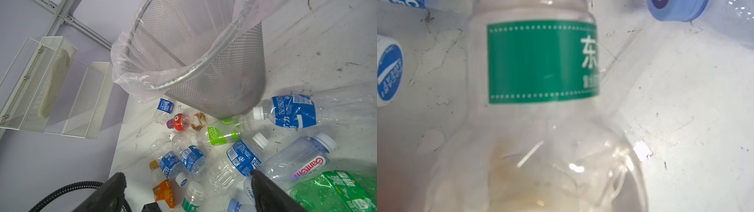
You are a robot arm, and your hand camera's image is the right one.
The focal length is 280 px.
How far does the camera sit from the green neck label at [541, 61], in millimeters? About 68 millimeters.
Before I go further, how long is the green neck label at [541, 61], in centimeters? About 2.8 centimeters.
